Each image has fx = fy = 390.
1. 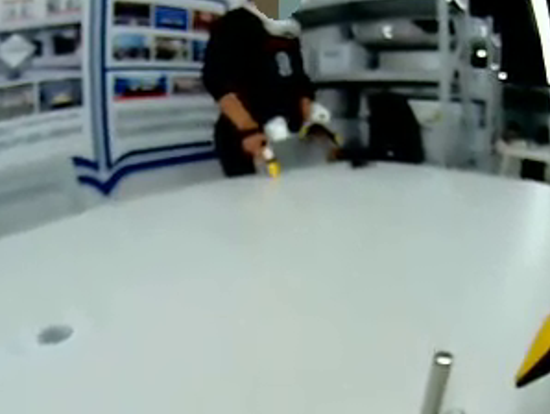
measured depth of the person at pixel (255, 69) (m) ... 1.4
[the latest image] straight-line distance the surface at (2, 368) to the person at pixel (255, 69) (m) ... 1.3
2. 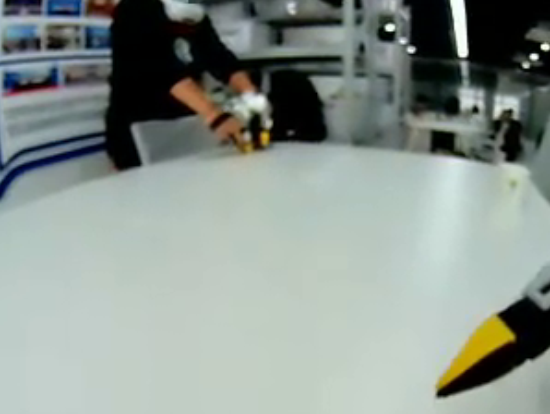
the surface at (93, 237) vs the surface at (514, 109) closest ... surface at (93, 237)
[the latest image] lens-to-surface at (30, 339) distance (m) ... 0.3
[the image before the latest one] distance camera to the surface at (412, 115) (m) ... 2.2
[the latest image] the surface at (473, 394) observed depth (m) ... 0.2
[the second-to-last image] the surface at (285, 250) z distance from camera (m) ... 0.6
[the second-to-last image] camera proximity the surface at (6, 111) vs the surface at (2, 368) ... surface at (2, 368)
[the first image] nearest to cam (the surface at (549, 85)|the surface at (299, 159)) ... surface at (299, 159)
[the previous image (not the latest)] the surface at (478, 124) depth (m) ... 3.0
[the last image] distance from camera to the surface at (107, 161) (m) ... 2.4
